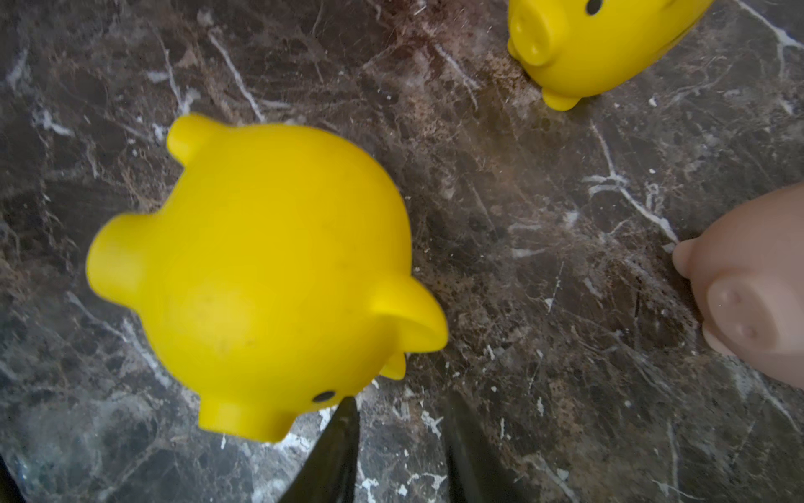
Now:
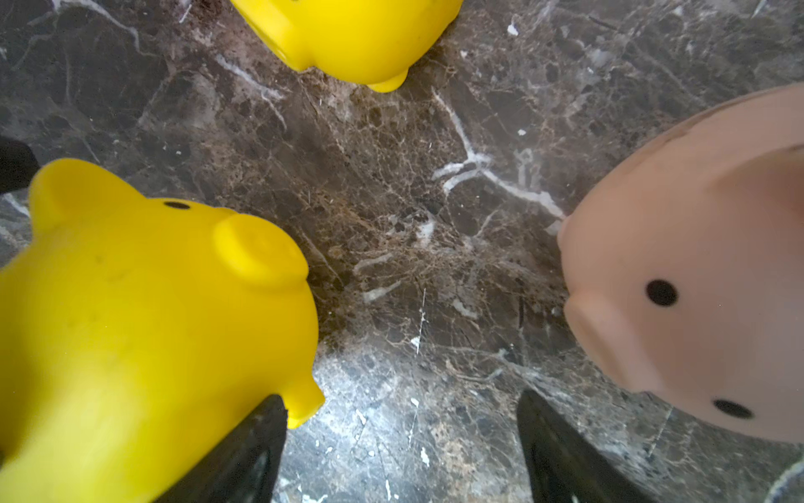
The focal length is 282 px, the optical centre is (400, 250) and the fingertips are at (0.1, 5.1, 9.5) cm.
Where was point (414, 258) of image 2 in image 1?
[558, 235]
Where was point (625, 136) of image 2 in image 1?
[726, 199]
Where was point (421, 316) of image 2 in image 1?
[556, 282]
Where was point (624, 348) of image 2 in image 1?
[782, 311]
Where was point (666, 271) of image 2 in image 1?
out of view
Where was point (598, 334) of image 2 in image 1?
[756, 296]
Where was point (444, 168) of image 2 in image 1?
[591, 177]
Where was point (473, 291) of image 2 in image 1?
[601, 275]
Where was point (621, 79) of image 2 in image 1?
[726, 159]
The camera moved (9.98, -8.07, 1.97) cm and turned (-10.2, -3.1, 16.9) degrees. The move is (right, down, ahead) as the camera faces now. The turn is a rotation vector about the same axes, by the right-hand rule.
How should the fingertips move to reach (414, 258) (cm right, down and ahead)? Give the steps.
Same point in image 1: (558, 235)
Lens distortion: small
With the camera's turn undone = (558, 235) rotated by (10.2, 3.1, -16.9) degrees = (566, 131)
Disparity in x = 566 - 414 = 152 px
Pixels from centre = 566 - 400 = 166 px
Depth = (focal length * move right - pixels from centre * move ahead) / disparity = (282 * 9.98 - 166 * 1.97) / 152 = (2814.36 - 327.02) / 152 = 2487.34 / 152 = 16.4 cm
Right of the camera = (x - centre x) * depth / focal length = (414 - 400) * 16.4 / 282 = 0.8 cm
Down from the camera = (y - centre y) * depth / focal length = (258 - 250) * 16.4 / 282 = 0.5 cm
From the fingertips = (right, down, depth) - fingertips = (0.8, 0.5, 16.4) - (0.1, 5.1, 9.5) = (0.7, -4.6, 6.9) cm
Would the fingertips close on that exact spot? no
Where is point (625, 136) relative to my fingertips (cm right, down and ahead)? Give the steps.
Same point in image 1: (726, 199)
Lens distortion: small
With the camera's turn undone = (726, 199) rotated by (10.2, 3.1, -16.9) degrees = (753, 27)
Disparity in x = 753 - 625 = 128 px
Pixels from centre = 753 - 400 = 353 px
Depth = (focal length * move right - pixels from centre * move ahead) / disparity = (282 * 9.98 - 353 * 1.97) / 128 = (2814.36 - 695.41) / 128 = 2118.95 / 128 = 16.6 cm
Right of the camera ~ 13.3 cm
Down from the camera ~ -6.2 cm
From the fingertips = (right, down, depth) - fingertips = (13.3, -6.2, 16.6) - (0.1, 5.1, 9.5) = (13.2, -11.3, 7.1) cm
Would the fingertips close on that exact spot? no
